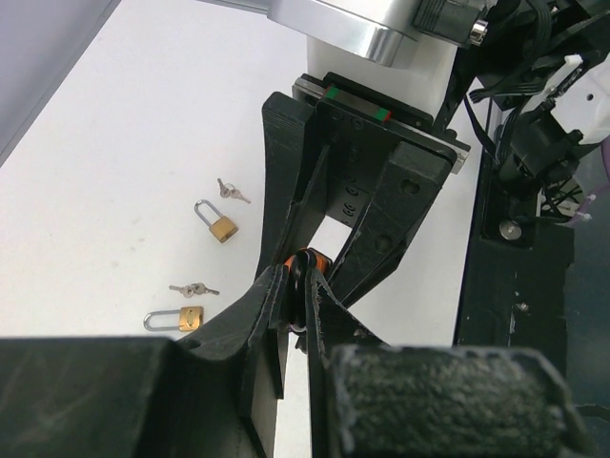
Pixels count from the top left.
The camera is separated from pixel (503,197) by 54 cm.
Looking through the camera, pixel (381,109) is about 15 cm away.
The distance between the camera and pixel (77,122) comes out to 59 cm.
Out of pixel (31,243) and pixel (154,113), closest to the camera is pixel (31,243).
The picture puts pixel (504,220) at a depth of 53 cm.
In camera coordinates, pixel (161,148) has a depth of 57 cm.
